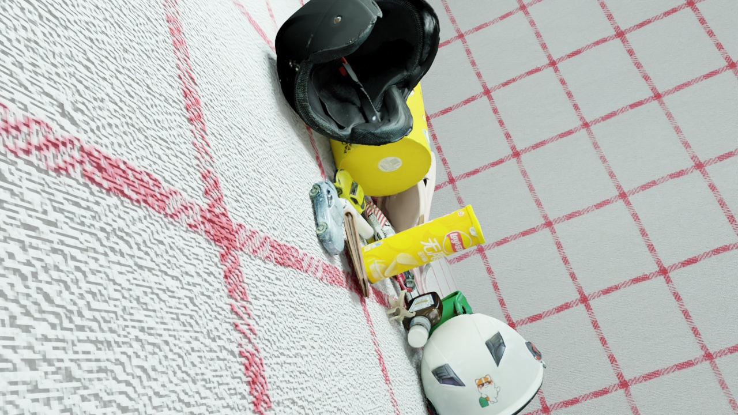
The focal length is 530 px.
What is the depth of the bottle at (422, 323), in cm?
105.4
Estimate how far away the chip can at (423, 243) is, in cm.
92.3
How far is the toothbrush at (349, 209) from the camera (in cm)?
91.6
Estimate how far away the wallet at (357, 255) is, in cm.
82.5
